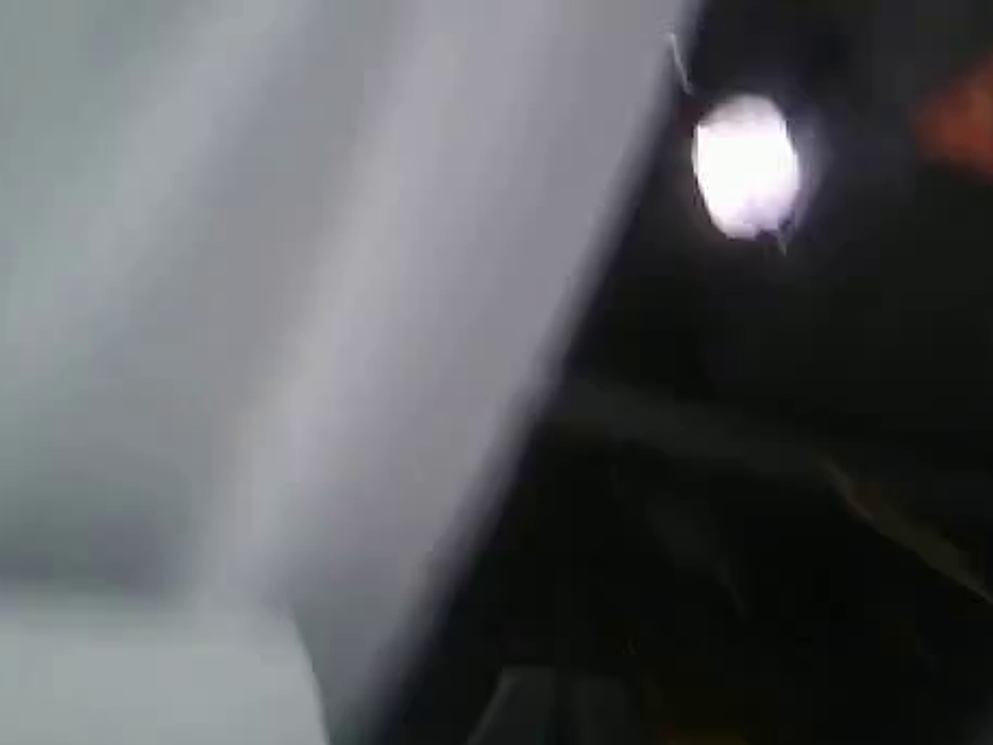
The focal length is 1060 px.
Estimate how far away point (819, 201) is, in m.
1.354
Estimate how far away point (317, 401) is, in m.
0.881
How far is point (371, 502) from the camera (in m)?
0.947
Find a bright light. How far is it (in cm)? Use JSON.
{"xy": [748, 162], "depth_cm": 129.7}
